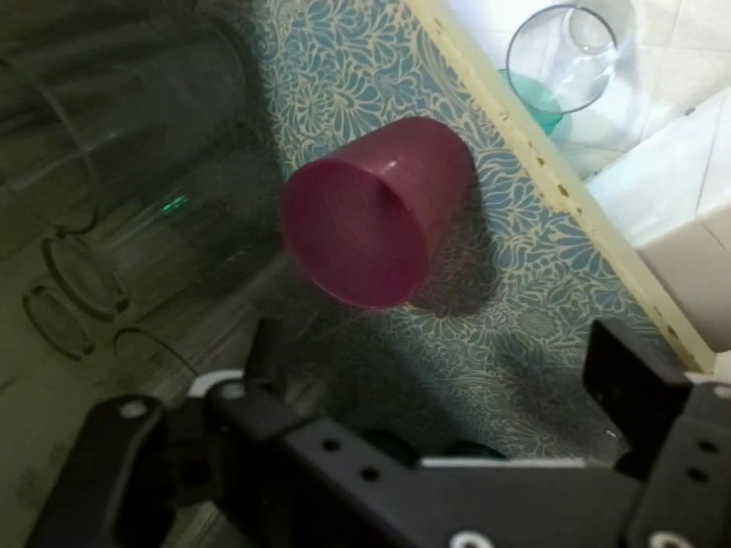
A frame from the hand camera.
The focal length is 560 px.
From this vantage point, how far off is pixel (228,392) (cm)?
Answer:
11.3 cm
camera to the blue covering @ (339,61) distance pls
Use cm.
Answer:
30.3 cm
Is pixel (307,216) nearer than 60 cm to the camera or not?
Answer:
yes
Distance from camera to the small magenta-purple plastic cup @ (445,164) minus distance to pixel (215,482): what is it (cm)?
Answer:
15.3 cm
